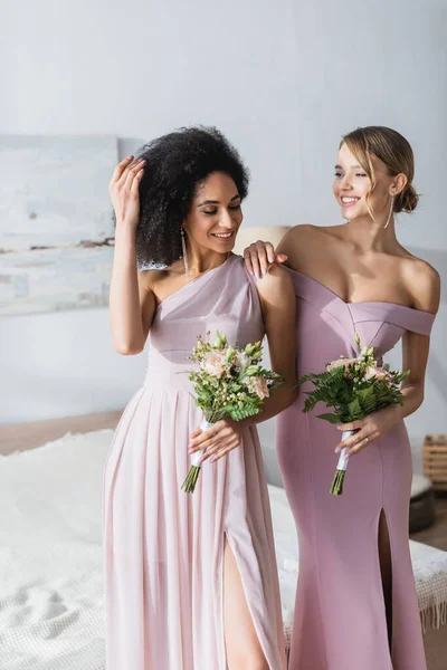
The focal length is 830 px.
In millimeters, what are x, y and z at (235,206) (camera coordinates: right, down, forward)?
(30, -335, 2162)

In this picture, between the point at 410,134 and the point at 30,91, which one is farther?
the point at 410,134

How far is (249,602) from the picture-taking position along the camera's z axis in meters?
1.96

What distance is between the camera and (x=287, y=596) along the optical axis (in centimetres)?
289

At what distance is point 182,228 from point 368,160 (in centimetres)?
54

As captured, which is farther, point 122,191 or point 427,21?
point 427,21

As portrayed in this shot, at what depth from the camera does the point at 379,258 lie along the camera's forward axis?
2.34 m

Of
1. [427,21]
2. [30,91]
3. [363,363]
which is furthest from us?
[427,21]

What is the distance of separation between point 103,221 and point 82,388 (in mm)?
984

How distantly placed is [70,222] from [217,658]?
323 cm

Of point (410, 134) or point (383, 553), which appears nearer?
point (383, 553)

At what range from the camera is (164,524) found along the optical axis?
2.10m

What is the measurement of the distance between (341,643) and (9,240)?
3141 mm

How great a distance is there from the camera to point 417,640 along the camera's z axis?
234 cm

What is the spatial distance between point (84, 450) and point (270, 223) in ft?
6.44

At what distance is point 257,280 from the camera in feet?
7.05

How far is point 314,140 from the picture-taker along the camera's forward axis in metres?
5.39

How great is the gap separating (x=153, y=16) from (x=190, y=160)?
309 centimetres

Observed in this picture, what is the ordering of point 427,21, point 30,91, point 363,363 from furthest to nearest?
1. point 427,21
2. point 30,91
3. point 363,363

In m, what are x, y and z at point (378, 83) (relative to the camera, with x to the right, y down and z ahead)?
(1.01, -1.64, 5.44)

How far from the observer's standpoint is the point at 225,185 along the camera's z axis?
2139mm

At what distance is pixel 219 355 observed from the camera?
1890 mm

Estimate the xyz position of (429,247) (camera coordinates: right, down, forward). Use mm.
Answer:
(1402, -597, 5672)
